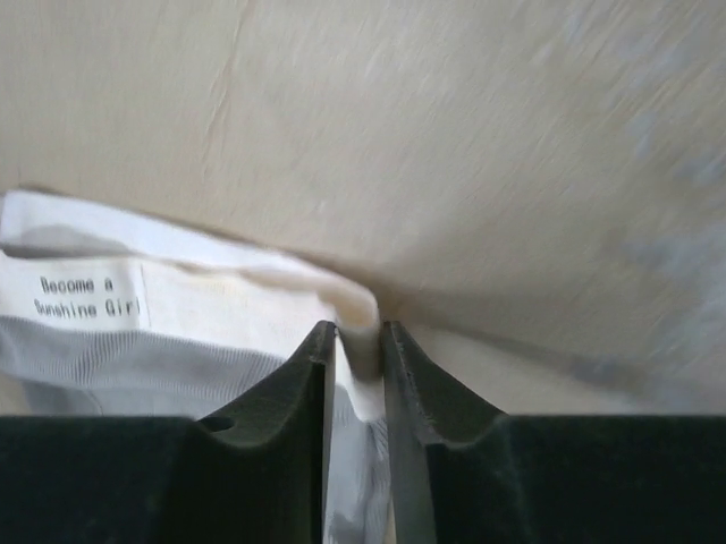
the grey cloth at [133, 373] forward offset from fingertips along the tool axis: 0.03 m
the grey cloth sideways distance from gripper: 0.11 m left
